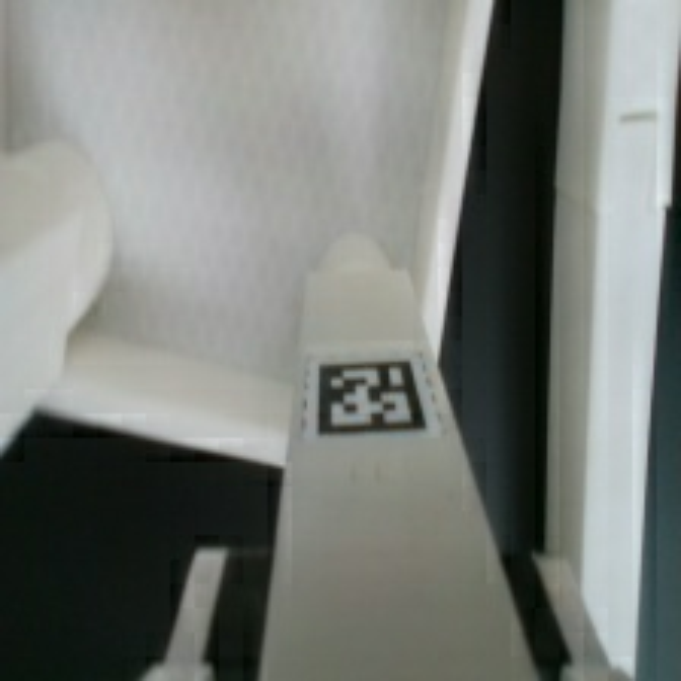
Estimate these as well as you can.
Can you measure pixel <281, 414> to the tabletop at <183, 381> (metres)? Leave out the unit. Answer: 0.034
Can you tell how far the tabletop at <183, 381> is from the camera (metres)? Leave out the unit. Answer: 0.164
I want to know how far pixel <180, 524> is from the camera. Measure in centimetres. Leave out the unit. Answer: 18.9
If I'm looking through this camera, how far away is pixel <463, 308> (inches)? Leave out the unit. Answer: 6.9
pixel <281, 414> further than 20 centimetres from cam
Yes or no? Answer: no
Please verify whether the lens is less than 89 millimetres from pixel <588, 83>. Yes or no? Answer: no
